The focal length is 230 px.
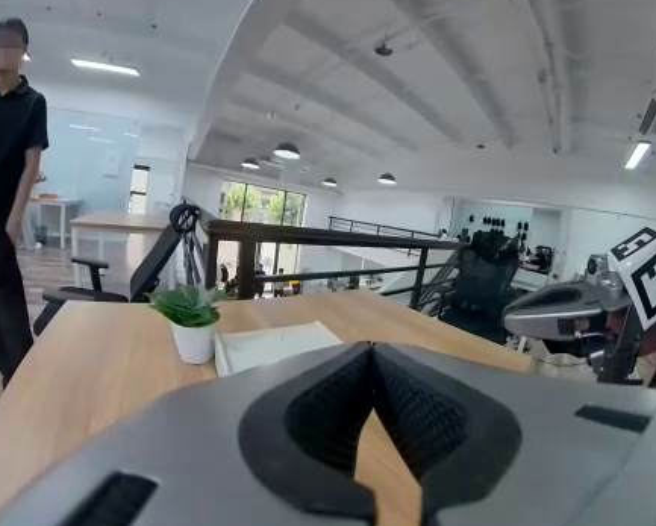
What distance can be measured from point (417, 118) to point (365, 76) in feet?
5.867

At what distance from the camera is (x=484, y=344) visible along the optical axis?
670 mm

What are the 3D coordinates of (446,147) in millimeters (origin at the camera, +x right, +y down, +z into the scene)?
(3297, -3265, 5404)

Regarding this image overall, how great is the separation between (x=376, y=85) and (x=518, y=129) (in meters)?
3.349

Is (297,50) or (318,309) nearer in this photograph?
(318,309)

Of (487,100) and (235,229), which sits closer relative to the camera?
(235,229)

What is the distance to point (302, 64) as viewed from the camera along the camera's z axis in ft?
10.678

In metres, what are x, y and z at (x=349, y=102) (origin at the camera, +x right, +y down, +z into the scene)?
(0.356, -3.519, 4.295)

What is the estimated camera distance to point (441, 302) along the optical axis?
174.8 cm

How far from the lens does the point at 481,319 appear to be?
166.6cm

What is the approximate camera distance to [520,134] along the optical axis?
3.567 m

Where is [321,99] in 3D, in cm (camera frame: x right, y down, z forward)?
(-24.5, -343.1, 415.2)

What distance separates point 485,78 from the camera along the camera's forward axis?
2346mm

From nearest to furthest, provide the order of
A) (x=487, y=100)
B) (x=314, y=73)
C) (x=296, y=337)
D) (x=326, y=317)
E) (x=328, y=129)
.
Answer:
(x=296, y=337), (x=326, y=317), (x=487, y=100), (x=314, y=73), (x=328, y=129)

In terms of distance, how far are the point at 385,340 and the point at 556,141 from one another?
218.82 inches

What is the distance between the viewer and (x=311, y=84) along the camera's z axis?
12.658 feet

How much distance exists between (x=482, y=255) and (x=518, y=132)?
443.9 centimetres

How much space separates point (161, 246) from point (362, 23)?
3543 mm

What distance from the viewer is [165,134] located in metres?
4.095

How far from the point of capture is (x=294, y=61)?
317.5 centimetres

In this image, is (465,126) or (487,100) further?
(465,126)

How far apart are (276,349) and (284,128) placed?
251.35 inches

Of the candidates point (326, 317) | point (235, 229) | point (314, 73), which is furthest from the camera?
point (314, 73)
